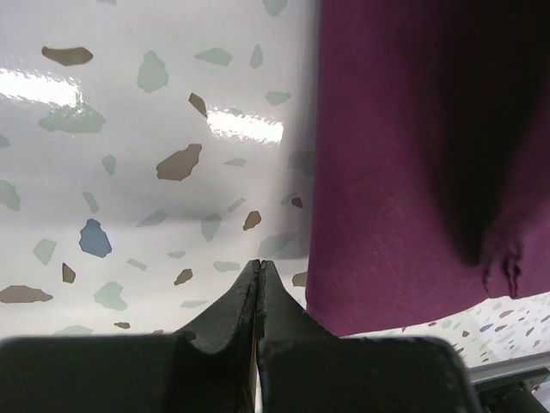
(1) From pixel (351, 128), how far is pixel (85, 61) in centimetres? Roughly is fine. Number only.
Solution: 10
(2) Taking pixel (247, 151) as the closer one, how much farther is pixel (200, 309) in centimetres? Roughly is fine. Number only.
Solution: 5
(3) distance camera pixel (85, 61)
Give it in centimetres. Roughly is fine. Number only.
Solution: 11
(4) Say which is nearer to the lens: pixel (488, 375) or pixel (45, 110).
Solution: pixel (45, 110)
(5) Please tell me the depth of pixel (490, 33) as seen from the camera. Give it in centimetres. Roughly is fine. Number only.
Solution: 14
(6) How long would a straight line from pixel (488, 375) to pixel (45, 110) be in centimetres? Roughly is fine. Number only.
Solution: 58
